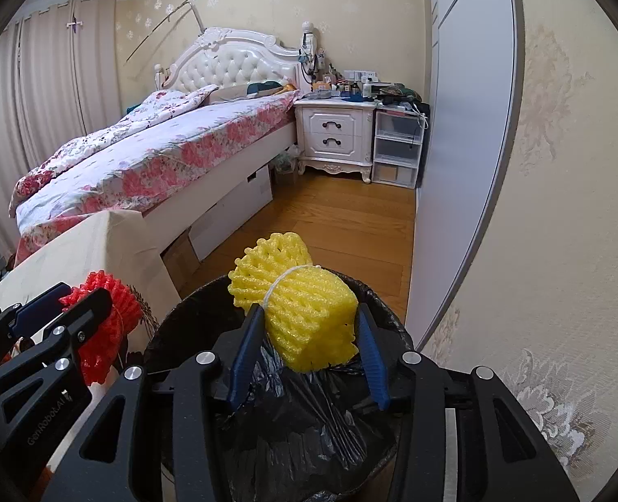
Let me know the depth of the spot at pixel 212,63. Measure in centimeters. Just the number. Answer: 169.5
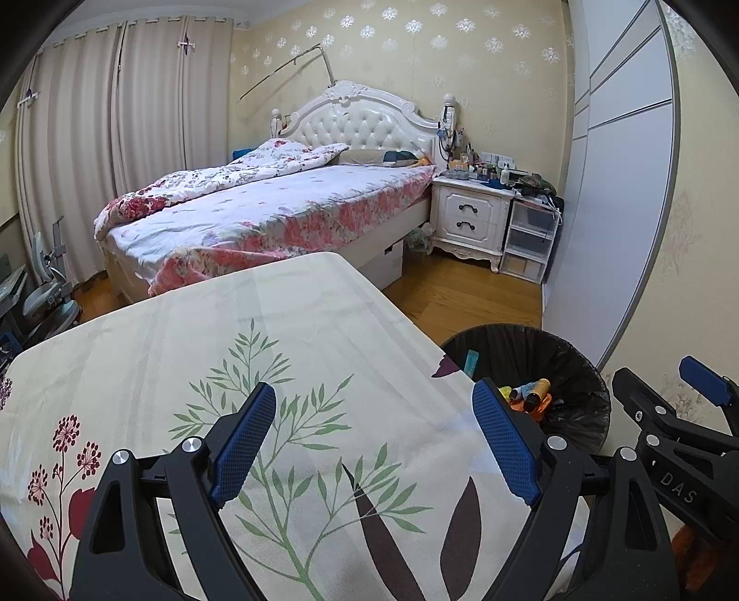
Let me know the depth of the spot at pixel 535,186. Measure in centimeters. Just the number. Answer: 143.5
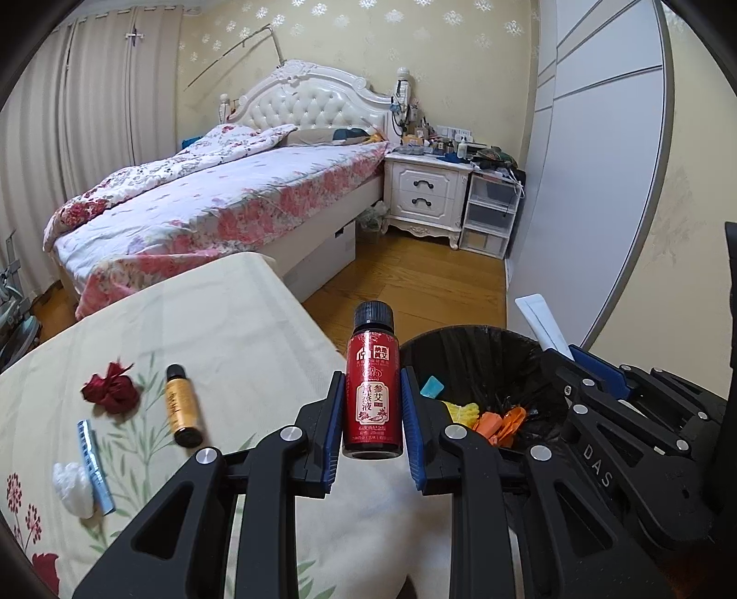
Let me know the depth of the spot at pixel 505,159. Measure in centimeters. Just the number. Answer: 145.3
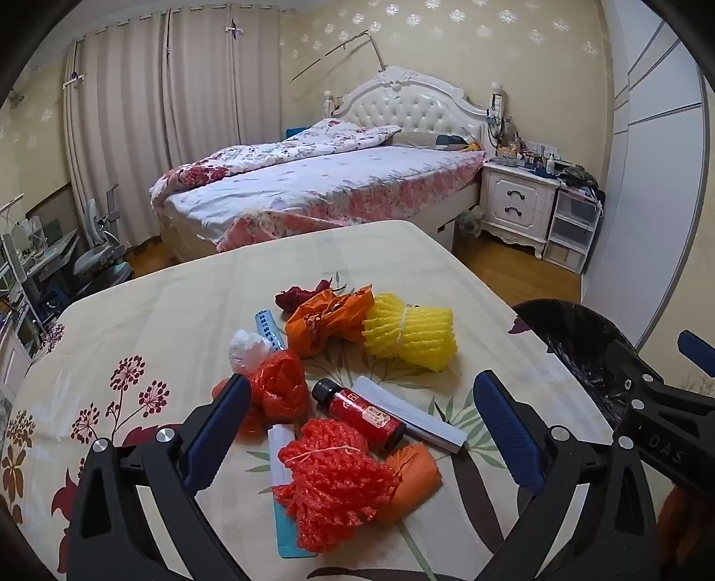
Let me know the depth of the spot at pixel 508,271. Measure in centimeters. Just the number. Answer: 147.8
